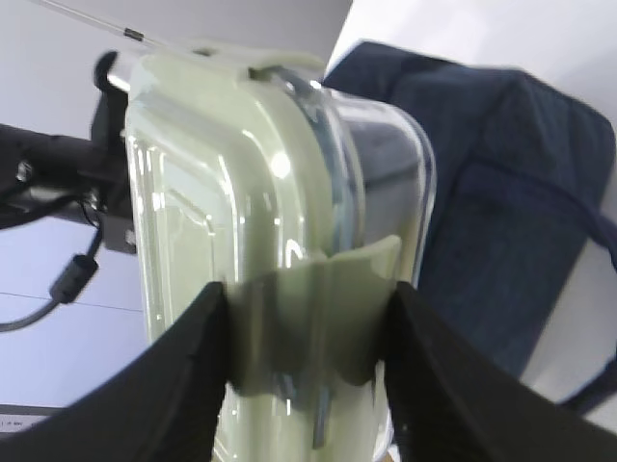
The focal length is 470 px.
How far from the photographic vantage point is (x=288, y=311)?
0.092 m

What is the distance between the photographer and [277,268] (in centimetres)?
9.3

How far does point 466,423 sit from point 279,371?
45 millimetres

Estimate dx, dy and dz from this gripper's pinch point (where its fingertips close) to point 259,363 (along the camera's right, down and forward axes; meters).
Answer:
(-0.010, 0.006, -0.021)

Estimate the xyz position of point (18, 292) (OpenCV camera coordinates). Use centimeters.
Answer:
(-63.7, 17.2, 104.1)

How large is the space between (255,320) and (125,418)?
35 millimetres

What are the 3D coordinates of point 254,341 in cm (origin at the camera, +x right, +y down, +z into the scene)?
(-1.2, 2.7, 9.9)

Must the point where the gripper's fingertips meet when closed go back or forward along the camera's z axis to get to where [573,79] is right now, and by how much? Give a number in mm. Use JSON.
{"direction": "forward", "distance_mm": 251}

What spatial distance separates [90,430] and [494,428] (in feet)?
0.172

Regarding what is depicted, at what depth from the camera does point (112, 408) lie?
6.8 cm

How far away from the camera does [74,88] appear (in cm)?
92.8

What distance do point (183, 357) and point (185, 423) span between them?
12mm

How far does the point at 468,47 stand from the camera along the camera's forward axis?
491 millimetres

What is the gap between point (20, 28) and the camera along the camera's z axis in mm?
876

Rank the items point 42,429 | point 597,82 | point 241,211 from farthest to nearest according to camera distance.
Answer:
point 597,82, point 241,211, point 42,429

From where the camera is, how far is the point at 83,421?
6.5 cm

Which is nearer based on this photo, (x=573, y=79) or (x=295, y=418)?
(x=295, y=418)

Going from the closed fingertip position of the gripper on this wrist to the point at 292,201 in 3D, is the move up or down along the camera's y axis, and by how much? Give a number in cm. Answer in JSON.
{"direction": "up", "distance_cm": 2.8}

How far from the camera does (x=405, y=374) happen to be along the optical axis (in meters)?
0.096

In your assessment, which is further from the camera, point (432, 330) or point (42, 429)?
point (432, 330)

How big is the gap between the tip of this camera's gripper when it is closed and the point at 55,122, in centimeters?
97.7

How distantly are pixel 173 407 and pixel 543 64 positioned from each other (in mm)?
421

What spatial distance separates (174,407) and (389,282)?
0.051 meters

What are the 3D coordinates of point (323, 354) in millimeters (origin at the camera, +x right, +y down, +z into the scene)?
(3, 28, 95)

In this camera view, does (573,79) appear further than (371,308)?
Yes

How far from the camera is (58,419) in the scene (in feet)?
0.215

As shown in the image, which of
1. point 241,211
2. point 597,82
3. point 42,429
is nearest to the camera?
point 42,429
